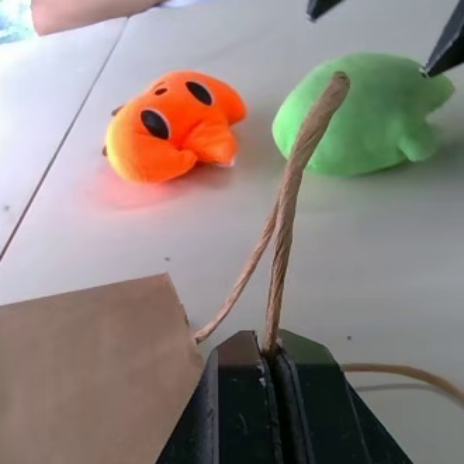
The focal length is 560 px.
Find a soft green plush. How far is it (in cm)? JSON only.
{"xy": [378, 131], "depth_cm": 28.3}
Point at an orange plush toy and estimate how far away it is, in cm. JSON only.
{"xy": [172, 127], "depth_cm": 32.8}
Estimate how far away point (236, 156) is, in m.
0.348
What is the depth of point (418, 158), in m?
0.288
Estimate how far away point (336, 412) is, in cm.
6.8
